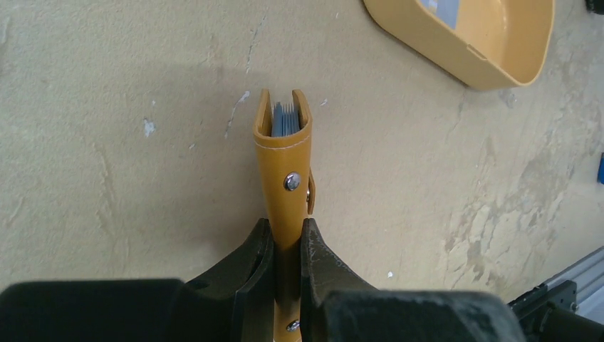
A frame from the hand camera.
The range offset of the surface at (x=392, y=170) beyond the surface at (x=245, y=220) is 5.9 cm.
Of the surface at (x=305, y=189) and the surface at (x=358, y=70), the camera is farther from the surface at (x=358, y=70).
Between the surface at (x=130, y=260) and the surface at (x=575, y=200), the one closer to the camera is the surface at (x=130, y=260).
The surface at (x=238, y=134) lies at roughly 17.8 cm from the camera.
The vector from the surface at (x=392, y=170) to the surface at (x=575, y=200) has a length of 37.9 cm.
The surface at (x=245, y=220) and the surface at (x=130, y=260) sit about 6.3 cm from each other.
